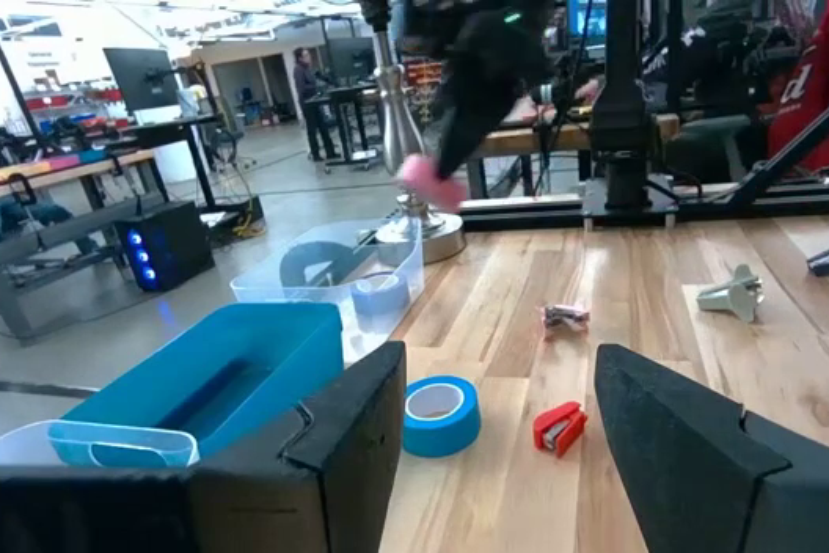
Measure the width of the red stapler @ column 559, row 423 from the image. It's about 2.6 centimeters across.
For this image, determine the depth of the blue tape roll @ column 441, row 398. Around 37.9 centimeters.
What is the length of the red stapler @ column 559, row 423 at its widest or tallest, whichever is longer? 4.2 centimeters or so.
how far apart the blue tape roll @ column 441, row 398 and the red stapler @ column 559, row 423 It's about 8.8 centimeters.
